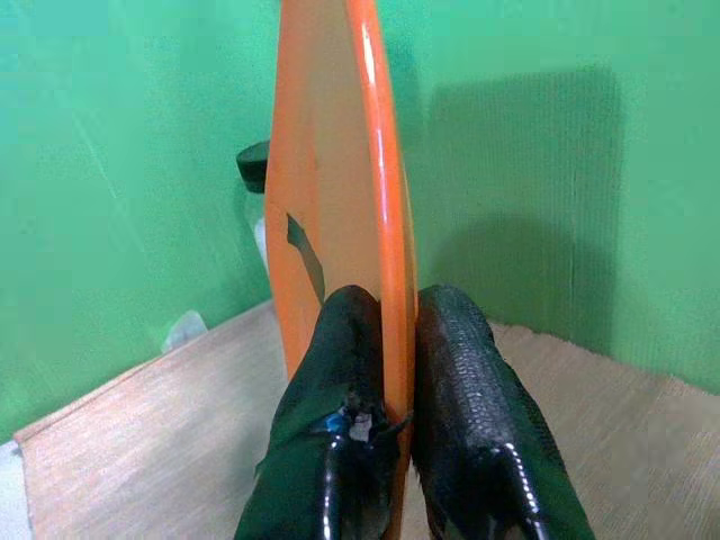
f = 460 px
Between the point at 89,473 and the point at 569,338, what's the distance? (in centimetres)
about 35.3 cm

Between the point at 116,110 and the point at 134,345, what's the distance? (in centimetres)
about 19.7 cm

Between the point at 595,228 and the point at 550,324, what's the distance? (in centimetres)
about 8.9 cm

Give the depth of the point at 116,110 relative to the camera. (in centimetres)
about 35.4 cm

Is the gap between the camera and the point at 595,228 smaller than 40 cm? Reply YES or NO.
YES

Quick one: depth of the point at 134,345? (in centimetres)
about 39.9 cm

